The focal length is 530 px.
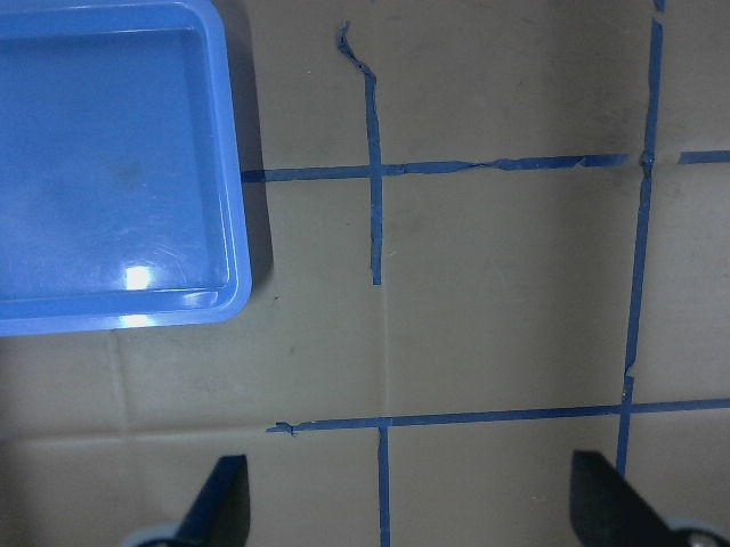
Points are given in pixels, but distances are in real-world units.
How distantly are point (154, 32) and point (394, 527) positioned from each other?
510mm

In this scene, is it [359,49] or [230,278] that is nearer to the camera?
[359,49]

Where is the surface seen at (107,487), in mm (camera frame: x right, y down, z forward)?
(-258, 212, 525)

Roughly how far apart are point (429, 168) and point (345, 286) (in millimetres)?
129

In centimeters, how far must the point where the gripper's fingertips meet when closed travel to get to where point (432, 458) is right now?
39.2

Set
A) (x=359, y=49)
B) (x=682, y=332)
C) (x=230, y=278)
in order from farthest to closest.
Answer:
1. (x=682, y=332)
2. (x=230, y=278)
3. (x=359, y=49)

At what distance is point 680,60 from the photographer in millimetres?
444

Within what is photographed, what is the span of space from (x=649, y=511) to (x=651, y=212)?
42.4cm

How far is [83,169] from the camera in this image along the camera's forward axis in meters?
0.449

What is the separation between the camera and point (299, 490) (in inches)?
20.92

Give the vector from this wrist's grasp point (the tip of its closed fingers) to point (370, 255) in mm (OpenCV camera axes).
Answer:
(-9, -74, 316)

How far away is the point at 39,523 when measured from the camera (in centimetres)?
53.3

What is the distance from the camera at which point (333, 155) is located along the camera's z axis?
45.5 cm

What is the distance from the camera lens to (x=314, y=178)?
0.458 meters

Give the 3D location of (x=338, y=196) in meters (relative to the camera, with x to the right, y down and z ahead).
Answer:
(-0.025, -0.067, 0.463)

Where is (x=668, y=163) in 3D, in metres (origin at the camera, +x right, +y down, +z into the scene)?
(0.265, -0.097, 0.465)

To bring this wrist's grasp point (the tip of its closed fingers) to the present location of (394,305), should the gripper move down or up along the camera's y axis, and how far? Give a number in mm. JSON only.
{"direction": "up", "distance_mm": 28}

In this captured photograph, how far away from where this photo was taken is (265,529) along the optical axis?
1.774 feet

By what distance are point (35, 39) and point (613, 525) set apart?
50.6 centimetres

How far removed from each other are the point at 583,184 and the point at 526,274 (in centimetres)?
9.3

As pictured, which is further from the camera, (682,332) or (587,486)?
(682,332)

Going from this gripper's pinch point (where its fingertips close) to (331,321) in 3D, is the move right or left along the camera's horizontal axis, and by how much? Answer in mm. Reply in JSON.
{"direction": "left", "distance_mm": 45}

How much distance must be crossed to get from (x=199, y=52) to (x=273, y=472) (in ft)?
1.282

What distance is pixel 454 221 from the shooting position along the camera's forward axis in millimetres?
471

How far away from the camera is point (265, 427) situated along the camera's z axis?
0.514m

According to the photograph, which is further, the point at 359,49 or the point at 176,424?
the point at 176,424

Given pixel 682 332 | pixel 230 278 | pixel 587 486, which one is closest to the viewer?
pixel 587 486
